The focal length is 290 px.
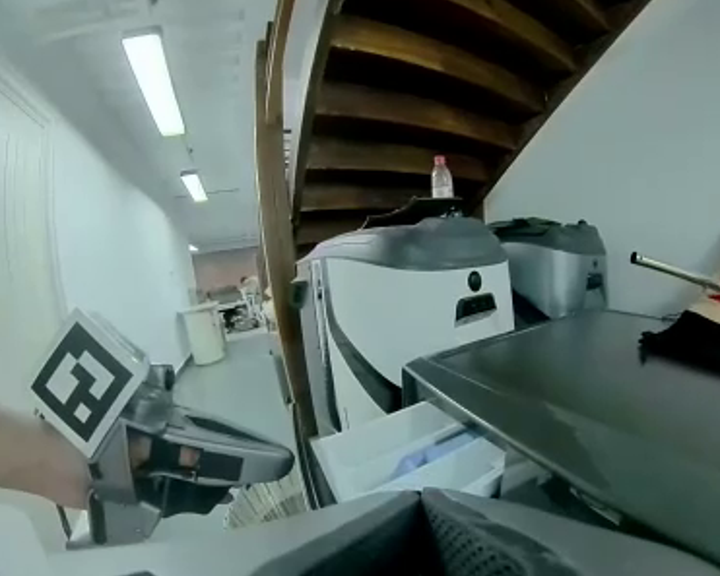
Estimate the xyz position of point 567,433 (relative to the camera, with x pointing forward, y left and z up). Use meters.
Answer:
(0.160, -0.148, -0.103)

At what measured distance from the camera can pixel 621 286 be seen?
110.0cm

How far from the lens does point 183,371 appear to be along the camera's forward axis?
3.788 metres

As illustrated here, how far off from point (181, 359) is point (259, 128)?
11.408 feet

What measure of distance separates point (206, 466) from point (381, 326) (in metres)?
0.515

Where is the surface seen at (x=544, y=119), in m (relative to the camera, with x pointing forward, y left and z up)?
(1.340, -0.939, 0.976)

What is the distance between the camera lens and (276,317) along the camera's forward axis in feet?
5.270

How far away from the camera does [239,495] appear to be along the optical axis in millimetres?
704

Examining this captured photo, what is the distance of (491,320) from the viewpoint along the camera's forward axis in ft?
2.381

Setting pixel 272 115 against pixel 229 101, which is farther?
pixel 229 101

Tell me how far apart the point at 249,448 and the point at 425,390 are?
0.194 metres

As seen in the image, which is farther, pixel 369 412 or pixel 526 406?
pixel 369 412

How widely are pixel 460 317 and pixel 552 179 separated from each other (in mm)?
1276

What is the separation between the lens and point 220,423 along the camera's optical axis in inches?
8.86

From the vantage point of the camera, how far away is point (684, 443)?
106 mm

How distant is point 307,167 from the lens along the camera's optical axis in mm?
1398

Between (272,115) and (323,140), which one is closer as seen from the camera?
(323,140)
